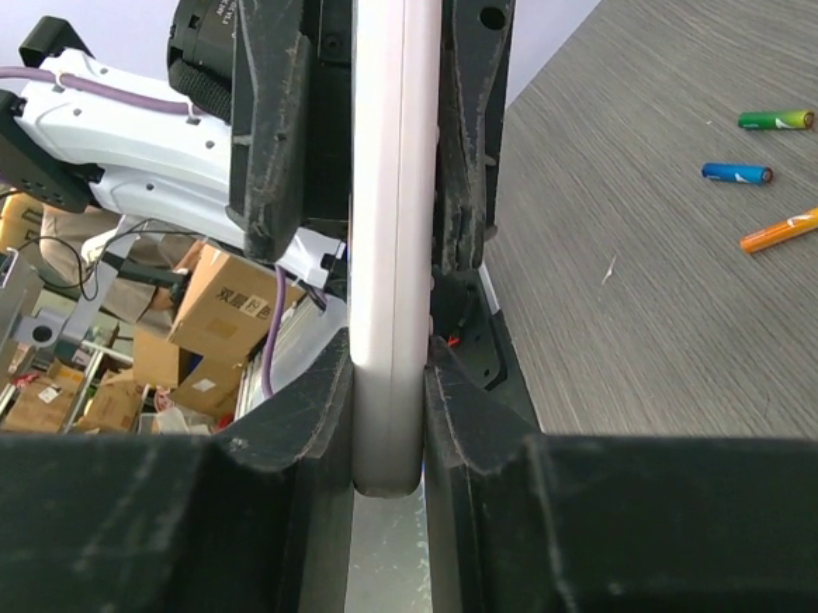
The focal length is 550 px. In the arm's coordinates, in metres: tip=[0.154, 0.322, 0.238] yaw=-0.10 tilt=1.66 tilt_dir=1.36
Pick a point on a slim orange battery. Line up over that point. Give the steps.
Slim orange battery: pixel (815, 218)
Going straight down, the gripper lands at: (785, 551)
Error right in the picture ≈ 0.095 m
Error up in the picture ≈ 0.137 m
Picture right, in the arm's axes = (cos(yaw), sin(yaw)) = (cos(-0.10), sin(-0.10)) = (0.995, -0.100)
Picture up, in the arm's axes = (-sin(yaw), cos(yaw)) = (0.100, 0.995)
Move = error right * picture right + error up * picture up = 0.095 * (0.995, -0.100) + 0.137 * (0.100, 0.995) = (0.108, 0.127) m
Target = tip + move = (0.154, 0.322) + (0.108, 0.127) = (0.262, 0.449) m
Length of the move = sqrt(0.108^2 + 0.127^2) = 0.167 m
Lined up already (within 0.02 m)? 0.167 >= 0.02, so no
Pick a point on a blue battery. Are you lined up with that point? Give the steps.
Blue battery: pixel (716, 170)
Going straight down, the gripper lands at: (785, 551)
Error right in the picture ≈ 0.072 m (measured in the arm's xy plane; from this camera angle, the point appears left of the landing spot)
Error up in the picture ≈ 0.211 m
Picture right, in the arm's axes = (cos(yaw), sin(yaw)) = (cos(-0.10), sin(-0.10)) = (0.995, -0.100)
Picture up, in the arm's axes = (-sin(yaw), cos(yaw)) = (0.100, 0.995)
Move = error right * picture right + error up * picture up = 0.072 * (0.995, -0.100) + 0.211 * (0.100, 0.995) = (0.093, 0.203) m
Target = tip + move = (0.154, 0.322) + (0.093, 0.203) = (0.247, 0.525) m
Length of the move = sqrt(0.093^2 + 0.203^2) = 0.223 m
Lined up (within 0.02 m)? 0.223 >= 0.02, so no
